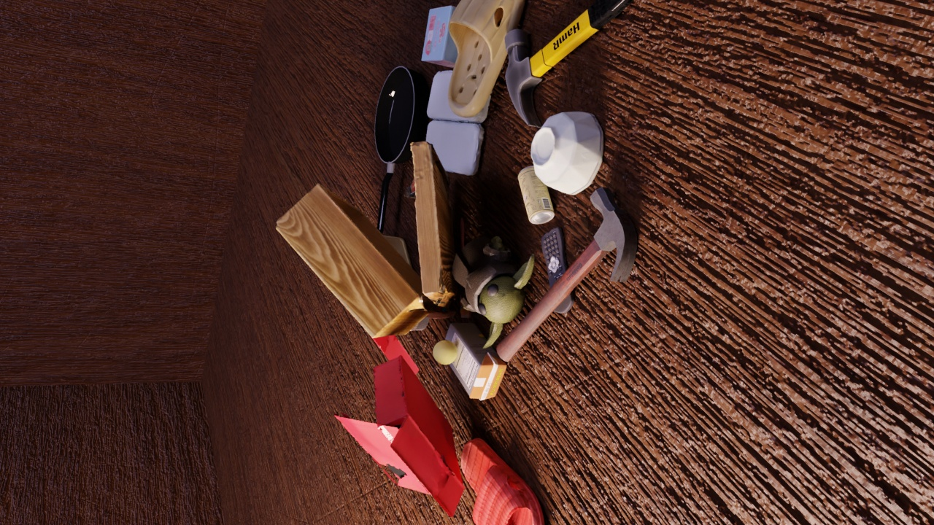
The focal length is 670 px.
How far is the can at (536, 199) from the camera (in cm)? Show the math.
Endpoints: (527, 166), (543, 224)
True size ~ 8.8 cm
Size in the image = sqrt((543 - 527)**2 + (224 - 166)**2) = 60 px
Distance = focal length * true size / size in the image = 670 * 8.8 / 60 = 98.3 cm
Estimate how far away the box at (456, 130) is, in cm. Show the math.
Endpoints: (451, 70), (438, 158)
True size ~ 16.3 cm
Size in the image = sqrt((451 - 438)**2 + (158 - 70)**2) = 89 px
Distance = focal length * true size / size in the image = 670 * 16.3 / 89 = 122.7 cm
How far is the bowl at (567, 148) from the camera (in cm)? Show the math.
Endpoints: (567, 112), (567, 194)
True size ~ 11.4 cm
Size in the image = 194 - 112 = 82 px
Distance = focal length * true size / size in the image = 670 * 11.4 / 82 = 93.1 cm
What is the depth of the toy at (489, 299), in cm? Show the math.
Endpoints: (494, 236), (493, 344)
True size ~ 16.8 cm
Size in the image = sqrt((494 - 493)**2 + (344 - 236)**2) = 108 px
Distance = focal length * true size / size in the image = 670 * 16.8 / 108 = 104.2 cm
